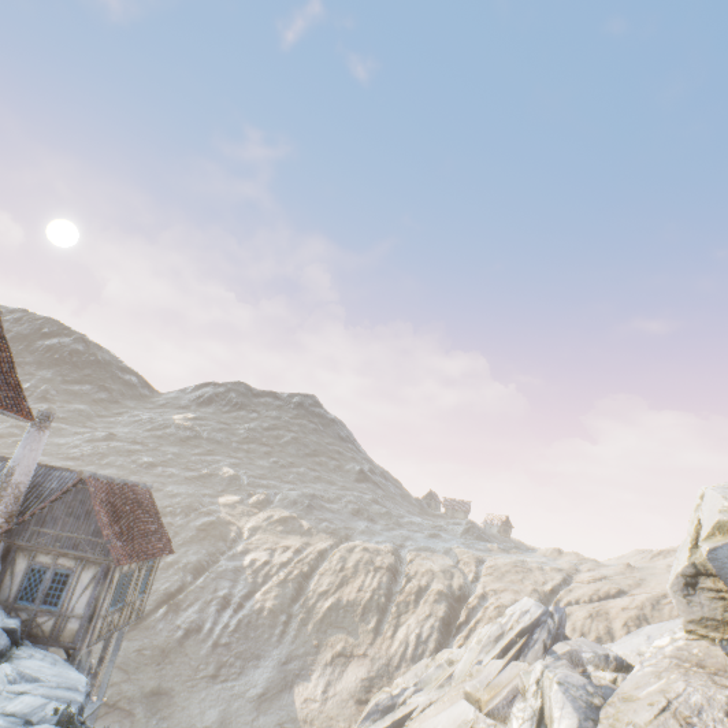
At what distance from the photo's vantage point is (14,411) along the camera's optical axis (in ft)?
37.7

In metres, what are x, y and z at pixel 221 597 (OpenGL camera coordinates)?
(-13.99, -22.79, -42.99)

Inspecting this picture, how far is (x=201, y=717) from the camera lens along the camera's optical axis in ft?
101

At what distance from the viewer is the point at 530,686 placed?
85.3 ft

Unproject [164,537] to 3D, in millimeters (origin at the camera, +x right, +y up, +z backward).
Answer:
(-10607, -9222, -23343)

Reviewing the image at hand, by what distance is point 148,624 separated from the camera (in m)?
38.0

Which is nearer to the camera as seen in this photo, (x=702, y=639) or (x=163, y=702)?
(x=702, y=639)

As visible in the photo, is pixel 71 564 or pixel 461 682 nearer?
pixel 71 564

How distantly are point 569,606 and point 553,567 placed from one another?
50.0 ft

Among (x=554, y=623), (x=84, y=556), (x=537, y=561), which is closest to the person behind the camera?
(x=84, y=556)

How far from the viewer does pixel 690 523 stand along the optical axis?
27.9m

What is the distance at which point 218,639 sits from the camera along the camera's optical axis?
38.2 m

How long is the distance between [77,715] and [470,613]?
133 feet

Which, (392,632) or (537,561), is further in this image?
(537,561)

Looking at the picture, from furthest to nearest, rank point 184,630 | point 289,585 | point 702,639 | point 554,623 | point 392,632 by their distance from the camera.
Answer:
point 289,585 → point 392,632 → point 184,630 → point 554,623 → point 702,639

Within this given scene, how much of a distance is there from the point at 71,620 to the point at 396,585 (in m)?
41.3

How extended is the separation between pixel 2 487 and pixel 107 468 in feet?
189

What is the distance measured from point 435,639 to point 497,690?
12291 millimetres

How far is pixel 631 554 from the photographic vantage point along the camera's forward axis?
73.0 m

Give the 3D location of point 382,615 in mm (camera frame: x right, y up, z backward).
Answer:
(1831, -25496, -44892)

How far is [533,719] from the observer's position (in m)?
24.2

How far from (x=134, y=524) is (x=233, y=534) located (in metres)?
39.9

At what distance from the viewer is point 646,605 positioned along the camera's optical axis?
42.5 meters
